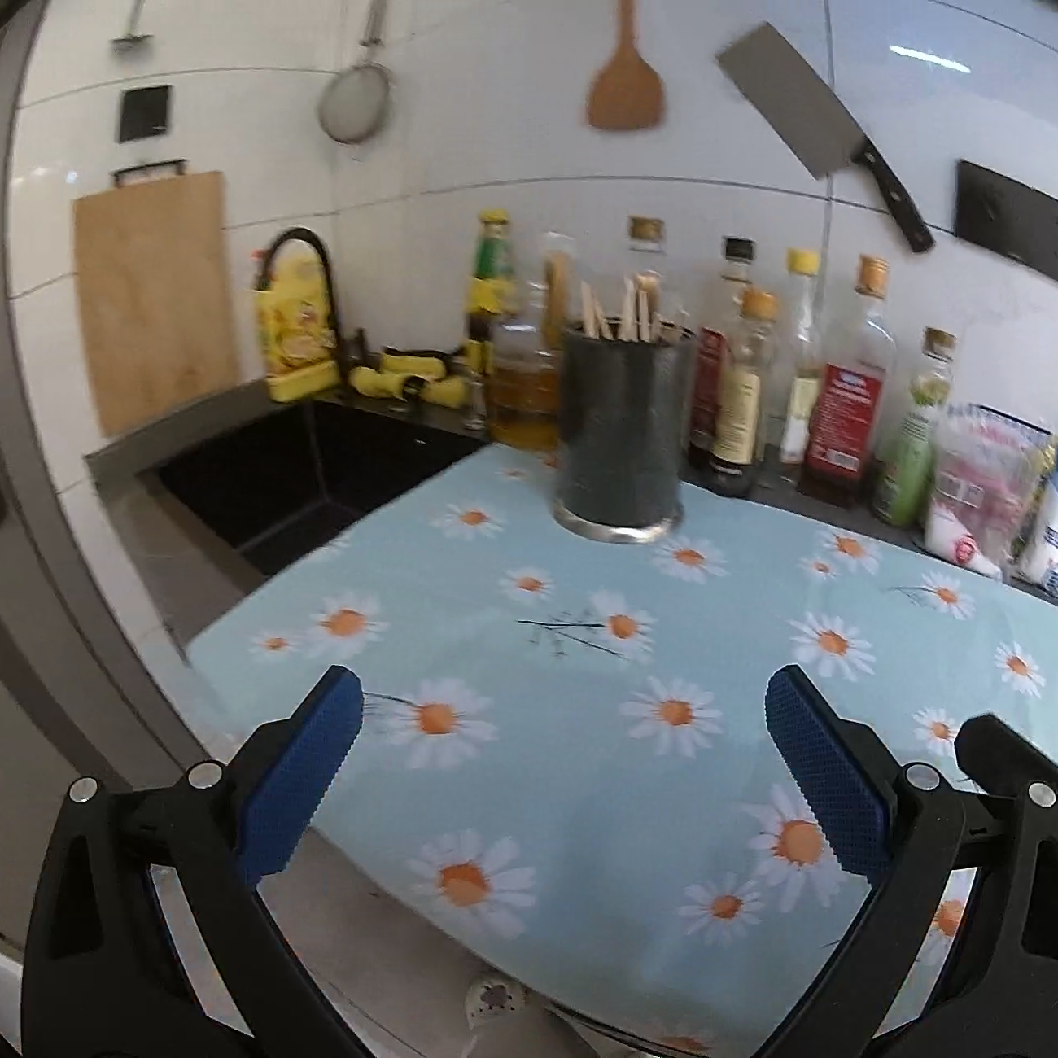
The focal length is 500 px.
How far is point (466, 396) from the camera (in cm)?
60.5
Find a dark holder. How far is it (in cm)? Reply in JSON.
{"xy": [618, 432], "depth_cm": 36.5}
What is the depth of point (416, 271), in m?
0.69
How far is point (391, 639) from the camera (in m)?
0.31
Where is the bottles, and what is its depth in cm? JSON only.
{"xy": [841, 391], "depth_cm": 41.9}
